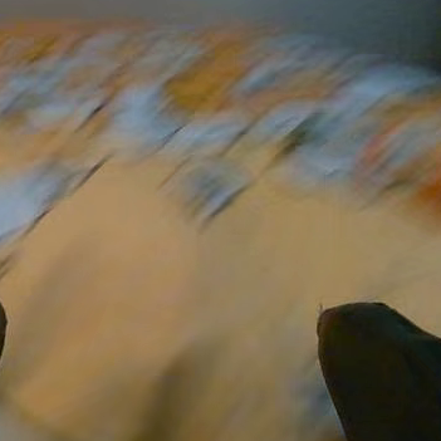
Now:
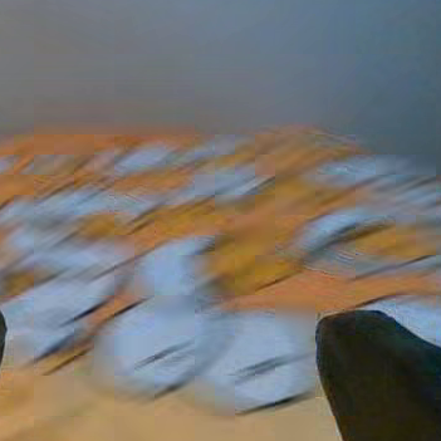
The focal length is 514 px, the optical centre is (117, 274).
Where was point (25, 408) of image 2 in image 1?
[69, 133]
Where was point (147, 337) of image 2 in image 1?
[134, 123]
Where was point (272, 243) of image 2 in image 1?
[216, 80]
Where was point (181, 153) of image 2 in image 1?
[135, 34]
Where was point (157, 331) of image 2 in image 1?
[140, 121]
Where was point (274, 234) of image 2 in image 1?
[218, 76]
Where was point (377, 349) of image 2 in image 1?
on the gripper
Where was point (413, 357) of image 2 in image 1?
on the gripper
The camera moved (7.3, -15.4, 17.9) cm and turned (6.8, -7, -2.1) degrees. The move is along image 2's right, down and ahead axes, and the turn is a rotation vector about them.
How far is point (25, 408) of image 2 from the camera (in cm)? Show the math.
Same point in image 1: (69, 133)
Lens distortion: small
With the camera's turn undone = (69, 133) rotated by (-6.8, 7, 2.1) degrees = (136, 197)
Disparity in y = 197 - 408 = -211 px
Pixels from centre = 197 - 274 = -77 px
Depth = (focal length * move down - pixels from centre * move ahead) / disparity = (514 * (-15.4) - (-77) * 17.9) / (-211) = (-7915.6 - (-1378.3)) / (-211) = -6537.3 / (-211) = 31.0 cm
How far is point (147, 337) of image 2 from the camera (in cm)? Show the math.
Same point in image 1: (134, 123)
Lens distortion: small
With the camera's turn undone = (134, 123) rotated by (-6.8, 7, 2.1) degrees = (201, 188)
Disparity in y = 188 - 337 = -149 px
Pixels from centre = 188 - 274 = -86 px
Depth = (focal length * move down - pixels from centre * move ahead) / disparity = (514 * (-15.4) - (-86) * 17.9) / (-149) = (-7915.6 - (-1539.4)) / (-149) = -6376.2 / (-149) = 42.8 cm
